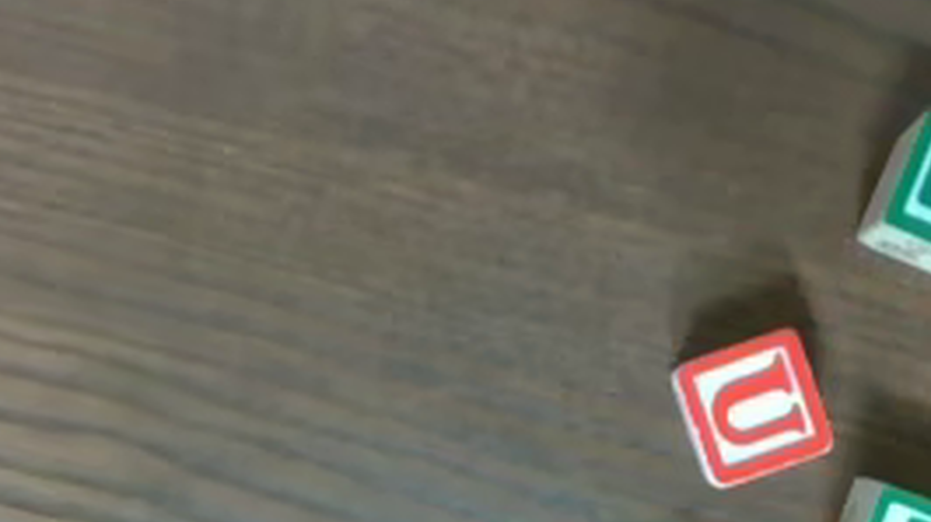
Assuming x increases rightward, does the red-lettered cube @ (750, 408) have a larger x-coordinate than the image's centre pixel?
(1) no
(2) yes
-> (2)
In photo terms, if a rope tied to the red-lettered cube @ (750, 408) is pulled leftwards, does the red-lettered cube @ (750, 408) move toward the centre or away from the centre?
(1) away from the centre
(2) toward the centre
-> (2)
